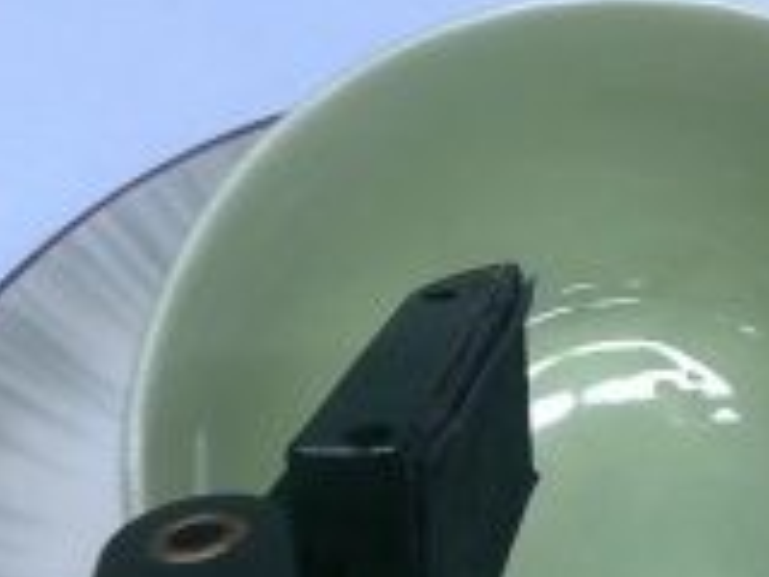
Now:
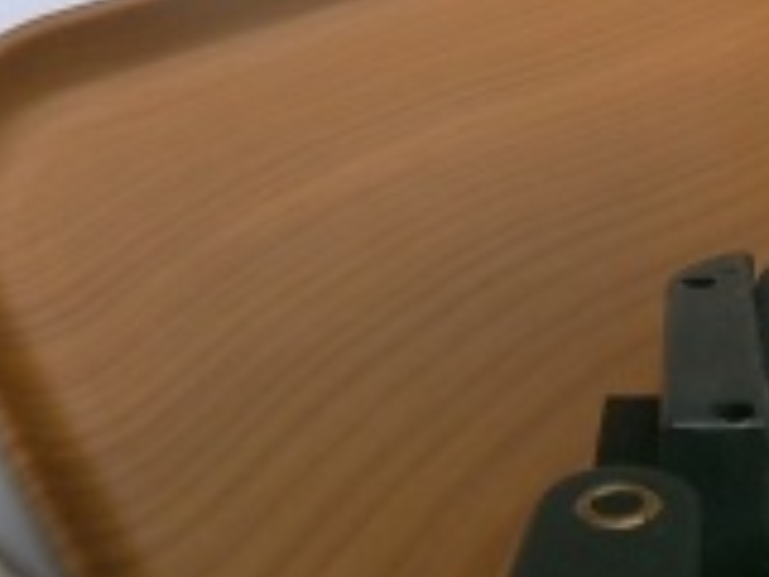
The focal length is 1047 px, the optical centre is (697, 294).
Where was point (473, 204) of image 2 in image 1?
out of view
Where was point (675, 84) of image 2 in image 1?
out of view
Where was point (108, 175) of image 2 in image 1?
out of view
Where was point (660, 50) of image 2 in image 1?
out of view
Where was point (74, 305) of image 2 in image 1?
out of view
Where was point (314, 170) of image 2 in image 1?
out of view
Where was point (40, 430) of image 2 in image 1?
out of view
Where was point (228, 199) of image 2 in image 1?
out of view
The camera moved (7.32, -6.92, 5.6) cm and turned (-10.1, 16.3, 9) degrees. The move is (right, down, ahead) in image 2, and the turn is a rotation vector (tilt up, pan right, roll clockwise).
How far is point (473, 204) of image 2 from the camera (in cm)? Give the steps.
In image 1: out of view, so can't triangulate
Estimated depth ~ 19.5 cm
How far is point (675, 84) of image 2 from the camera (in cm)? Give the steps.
In image 1: out of view, so can't triangulate
Estimated depth ~ 21.9 cm
